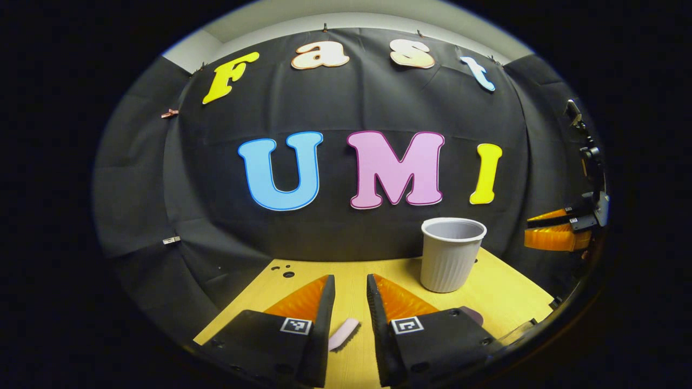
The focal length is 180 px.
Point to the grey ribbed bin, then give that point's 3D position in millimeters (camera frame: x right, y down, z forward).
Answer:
(451, 259), at (306, 199, 407)

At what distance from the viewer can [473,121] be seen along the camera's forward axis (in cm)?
49.1

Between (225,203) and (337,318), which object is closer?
(337,318)

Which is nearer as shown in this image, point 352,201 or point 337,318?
point 337,318

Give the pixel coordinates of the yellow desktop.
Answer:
(503,292)

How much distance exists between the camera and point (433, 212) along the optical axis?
619 mm

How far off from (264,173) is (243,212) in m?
0.225

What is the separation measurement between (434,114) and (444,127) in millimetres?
68

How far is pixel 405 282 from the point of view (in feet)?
1.783

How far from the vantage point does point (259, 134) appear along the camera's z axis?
1.852 ft

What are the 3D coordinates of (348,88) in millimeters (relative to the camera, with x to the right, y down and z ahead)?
(9, -453, 506)

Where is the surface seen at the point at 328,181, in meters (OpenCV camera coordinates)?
(-0.062, -0.068, 0.610)

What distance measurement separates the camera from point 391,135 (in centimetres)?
54.9

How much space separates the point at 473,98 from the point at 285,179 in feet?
2.842

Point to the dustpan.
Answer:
(472, 313)

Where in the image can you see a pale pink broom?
(344, 334)

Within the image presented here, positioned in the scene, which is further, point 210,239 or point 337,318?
point 210,239

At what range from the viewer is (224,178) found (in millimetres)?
610

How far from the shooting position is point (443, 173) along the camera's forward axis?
0.575 m

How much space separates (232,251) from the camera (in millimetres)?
676

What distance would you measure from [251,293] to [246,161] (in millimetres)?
582
